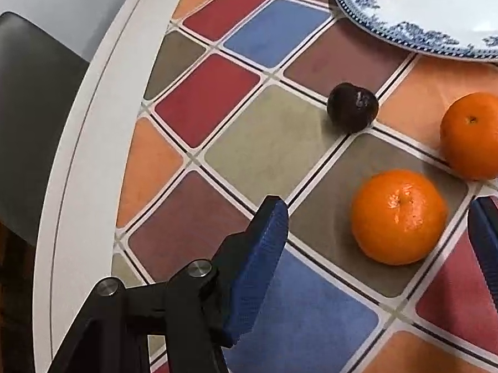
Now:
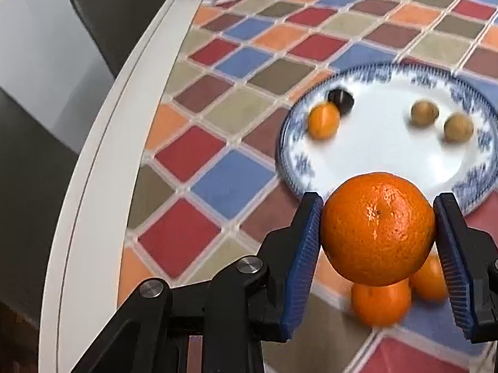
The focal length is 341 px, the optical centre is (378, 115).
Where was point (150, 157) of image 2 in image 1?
[177, 25]
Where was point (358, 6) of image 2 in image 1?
out of view
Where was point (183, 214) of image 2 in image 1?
[214, 70]
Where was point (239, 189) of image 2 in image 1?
[284, 35]
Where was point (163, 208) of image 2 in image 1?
[190, 69]
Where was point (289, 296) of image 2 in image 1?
on the gripper
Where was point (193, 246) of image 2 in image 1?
[222, 102]
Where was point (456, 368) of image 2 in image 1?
out of view
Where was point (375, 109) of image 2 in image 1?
out of view
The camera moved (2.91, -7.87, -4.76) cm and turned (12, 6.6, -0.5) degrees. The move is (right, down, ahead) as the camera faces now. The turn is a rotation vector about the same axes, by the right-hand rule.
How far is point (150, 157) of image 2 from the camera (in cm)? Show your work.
In image 1: (177, 25)
Lens distortion: too large to triangulate
Estimated depth ≈ 31.8 cm
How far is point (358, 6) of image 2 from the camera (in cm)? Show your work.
In image 1: out of view, so can't triangulate
Estimated depth ≈ 56.6 cm
